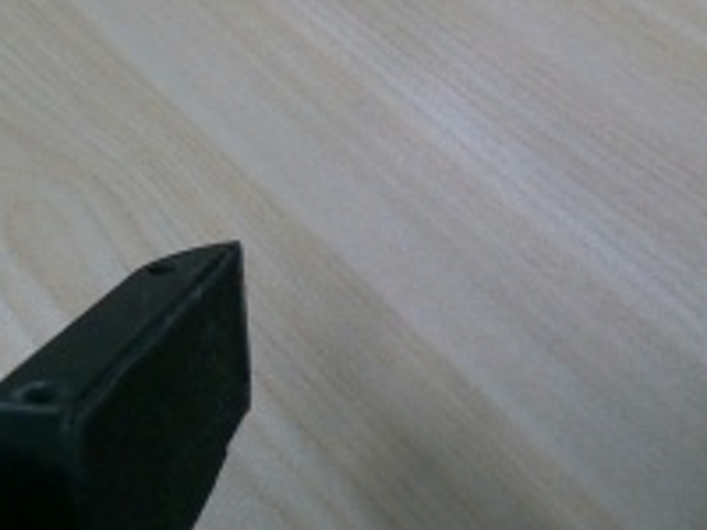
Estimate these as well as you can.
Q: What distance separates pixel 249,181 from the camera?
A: 149 mm.
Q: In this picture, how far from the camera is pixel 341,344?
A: 133 mm.
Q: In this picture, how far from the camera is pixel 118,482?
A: 68 mm.
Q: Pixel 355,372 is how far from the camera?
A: 130 mm.
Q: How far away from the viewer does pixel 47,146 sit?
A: 161 mm.
